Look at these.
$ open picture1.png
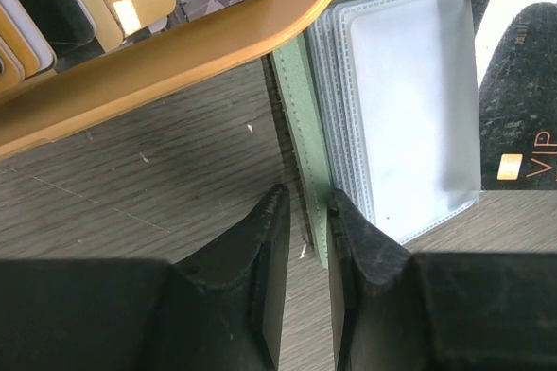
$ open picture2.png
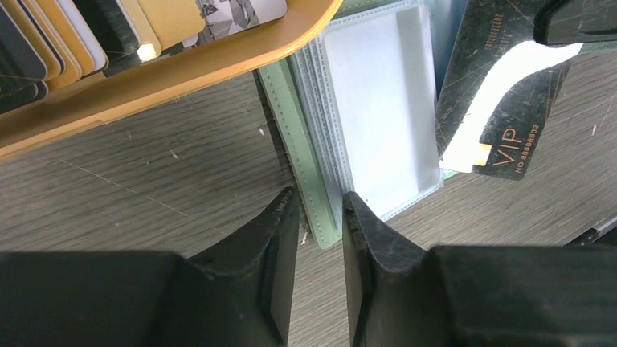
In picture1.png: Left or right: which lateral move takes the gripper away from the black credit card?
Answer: left
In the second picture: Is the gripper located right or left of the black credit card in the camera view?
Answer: left
